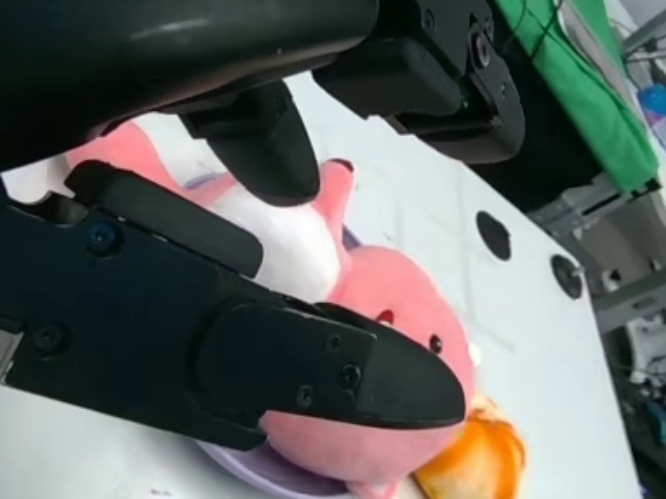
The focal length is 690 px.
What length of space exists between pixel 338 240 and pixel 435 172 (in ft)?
1.17

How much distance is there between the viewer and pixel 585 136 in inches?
38.76

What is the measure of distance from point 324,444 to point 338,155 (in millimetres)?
294

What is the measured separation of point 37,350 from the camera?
86 millimetres

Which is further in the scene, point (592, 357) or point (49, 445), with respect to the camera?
point (592, 357)

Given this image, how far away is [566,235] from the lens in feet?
3.72

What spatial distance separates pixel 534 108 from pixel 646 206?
0.30 metres

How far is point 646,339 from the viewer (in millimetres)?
2674

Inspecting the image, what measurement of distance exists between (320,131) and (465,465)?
0.923 feet

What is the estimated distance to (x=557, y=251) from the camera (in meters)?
0.82

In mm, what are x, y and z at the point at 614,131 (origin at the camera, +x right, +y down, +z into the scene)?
(414, -174, 975)

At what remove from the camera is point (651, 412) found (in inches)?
51.32

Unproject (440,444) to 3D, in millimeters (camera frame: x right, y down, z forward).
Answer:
(57, 102, 362)

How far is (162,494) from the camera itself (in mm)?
324

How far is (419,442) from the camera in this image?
349mm

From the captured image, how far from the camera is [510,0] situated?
2.856 ft

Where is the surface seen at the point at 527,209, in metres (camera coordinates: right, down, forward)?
(0.317, -0.065, 1.098)

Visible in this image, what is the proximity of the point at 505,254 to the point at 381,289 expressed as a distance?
402 mm

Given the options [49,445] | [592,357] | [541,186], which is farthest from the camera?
[541,186]

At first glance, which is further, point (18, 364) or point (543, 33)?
point (543, 33)

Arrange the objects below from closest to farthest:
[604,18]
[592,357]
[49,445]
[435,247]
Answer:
[49,445]
[435,247]
[592,357]
[604,18]

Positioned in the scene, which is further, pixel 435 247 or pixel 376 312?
pixel 435 247

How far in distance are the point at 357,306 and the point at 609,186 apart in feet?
2.81
